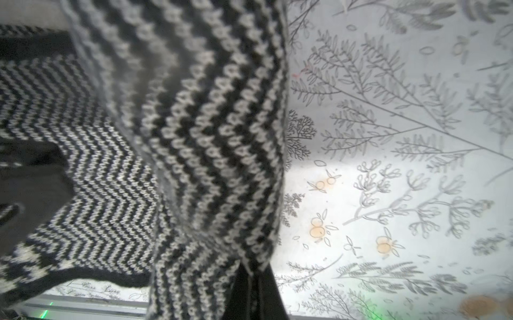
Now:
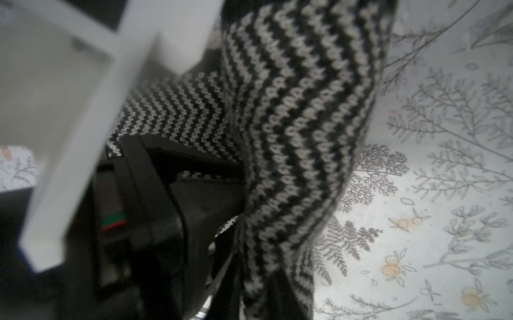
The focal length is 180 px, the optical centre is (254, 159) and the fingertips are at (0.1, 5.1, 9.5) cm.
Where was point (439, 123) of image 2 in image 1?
[333, 84]
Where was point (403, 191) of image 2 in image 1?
[315, 153]
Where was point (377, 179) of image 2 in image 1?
[291, 144]
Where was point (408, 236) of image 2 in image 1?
[326, 196]
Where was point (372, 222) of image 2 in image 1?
[294, 187]
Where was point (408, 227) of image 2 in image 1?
[325, 188]
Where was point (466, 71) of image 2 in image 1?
[348, 32]
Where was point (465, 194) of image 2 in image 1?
[364, 150]
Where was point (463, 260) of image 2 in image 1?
[372, 212]
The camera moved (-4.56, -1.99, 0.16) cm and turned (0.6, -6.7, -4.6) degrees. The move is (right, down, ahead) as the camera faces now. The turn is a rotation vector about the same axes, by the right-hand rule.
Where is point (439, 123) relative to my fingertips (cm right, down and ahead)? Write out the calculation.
Match in image 1: (333, 84)
Lens distortion: small
Without the rotation = (333, 84) rotated by (-0.6, 6.7, 4.6) degrees = (365, 89)
Shift in x = 365 - 439 = -74 px
Pixels from centre = 365 - 254 = 111 px
Depth = (focal length · move right - pixels from centre · move ahead) / shift = (180 · (-4.56) - 111 · 0.16) / (-74) = (-820.8 - 17.76) / (-74) = -838.56 / (-74) = 11.3 cm
Right of the camera = (x - centre x) · depth / focal length = (439 - 254) · 11.3 / 180 = 11.6 cm
Down from the camera = (y - centre y) · depth / focal length = (123 - 159) · 11.3 / 180 = -2.3 cm
Offset = (right, down, depth) - fingertips = (11.6, -2.3, 11.3) - (0.1, 5.1, 9.5) = (11.5, -7.4, 1.8) cm
Between the fingers? no
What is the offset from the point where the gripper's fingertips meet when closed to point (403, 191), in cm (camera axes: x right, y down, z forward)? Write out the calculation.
Match in image 1: (315, 153)
Lens distortion: small
Without the rotation = (315, 153) rotated by (-0.6, 6.7, 4.6) degrees = (340, 161)
Shift in x = 340 - 403 = -63 px
Pixels from centre = 340 - 254 = 86 px
Depth = (focal length · move right - pixels from centre · move ahead) / shift = (180 · (-4.56) - 86 · 0.16) / (-63) = (-820.8 - 13.76) / (-63) = -834.56 / (-63) = 13.2 cm
Right of the camera ≈ 10.9 cm
Down from the camera ≈ 2.2 cm
Offset = (right, down, depth) - fingertips = (10.9, 2.2, 13.2) - (0.1, 5.1, 9.5) = (10.8, -2.9, 3.7) cm
Between the fingers? no
